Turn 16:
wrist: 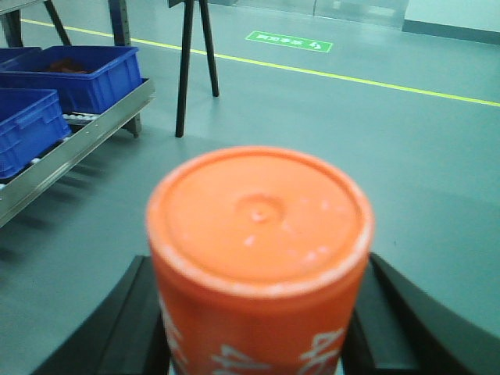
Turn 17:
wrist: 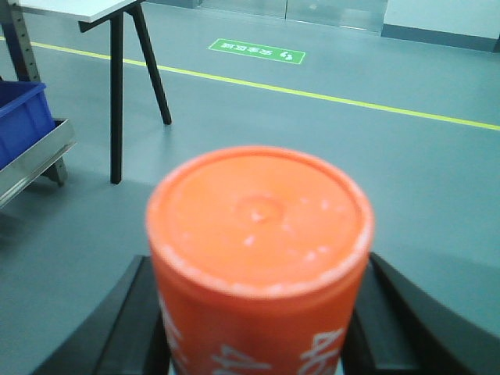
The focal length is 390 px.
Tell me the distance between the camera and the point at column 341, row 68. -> 277.7 centimeters
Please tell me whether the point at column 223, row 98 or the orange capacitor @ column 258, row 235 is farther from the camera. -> the point at column 223, row 98
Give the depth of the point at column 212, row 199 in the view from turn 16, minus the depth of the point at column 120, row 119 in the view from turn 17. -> -150.4 centimeters
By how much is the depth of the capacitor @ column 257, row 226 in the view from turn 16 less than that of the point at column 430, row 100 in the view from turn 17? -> 232.4 centimeters
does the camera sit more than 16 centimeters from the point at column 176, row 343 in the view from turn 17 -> no
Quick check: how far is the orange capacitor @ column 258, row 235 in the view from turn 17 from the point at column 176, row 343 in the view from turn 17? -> 3.2 centimeters
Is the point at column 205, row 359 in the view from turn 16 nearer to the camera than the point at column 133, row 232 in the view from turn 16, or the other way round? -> the point at column 205, row 359 in the view from turn 16
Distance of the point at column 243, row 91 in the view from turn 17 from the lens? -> 242.4 centimeters
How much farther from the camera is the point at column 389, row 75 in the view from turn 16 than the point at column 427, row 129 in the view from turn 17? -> 66.8 centimeters
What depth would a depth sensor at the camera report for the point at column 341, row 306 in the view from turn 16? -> 8.4 centimeters
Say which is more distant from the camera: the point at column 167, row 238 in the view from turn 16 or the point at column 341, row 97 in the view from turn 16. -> the point at column 341, row 97 in the view from turn 16
